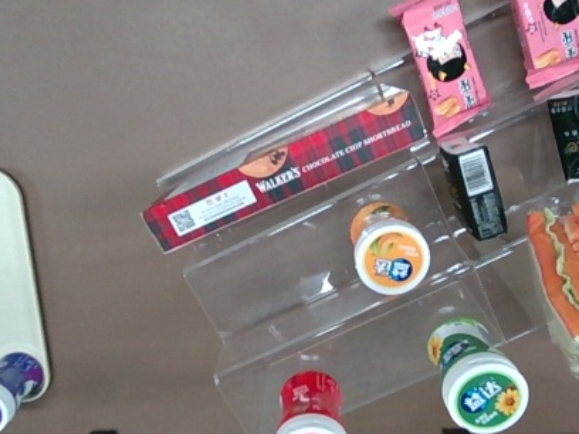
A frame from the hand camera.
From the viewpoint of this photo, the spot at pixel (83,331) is 24.0 inches away.
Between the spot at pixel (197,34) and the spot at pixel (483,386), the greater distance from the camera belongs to the spot at pixel (197,34).
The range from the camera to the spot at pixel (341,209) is 21.0 inches.
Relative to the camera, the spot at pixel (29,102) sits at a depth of 21.9 inches.
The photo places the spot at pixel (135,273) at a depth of 23.3 inches.
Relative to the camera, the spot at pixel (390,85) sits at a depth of 20.8 inches.
